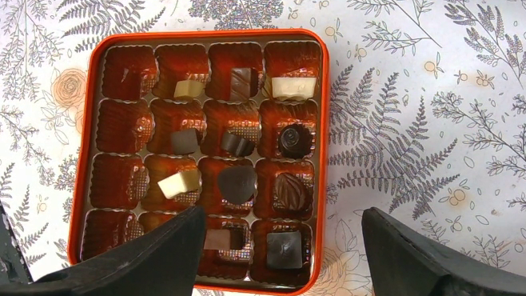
<question>If the ridged round chocolate at (292,192) were pushed directly away from the cream-white rectangular chocolate at (181,182), would it move to the left or right in the image?
1. left 2. right</question>
<answer>2</answer>
<question>Which would survive longer if the image were gradually cropped from the right: the cream-white rectangular chocolate at (181,182) or the ridged round chocolate at (292,192)?
1. the ridged round chocolate 2. the cream-white rectangular chocolate</question>
<answer>2</answer>
<question>Is more or less of the glossy orange box at (133,113) found on the photo's right half than on its left half?
1. less 2. more</question>
<answer>1</answer>
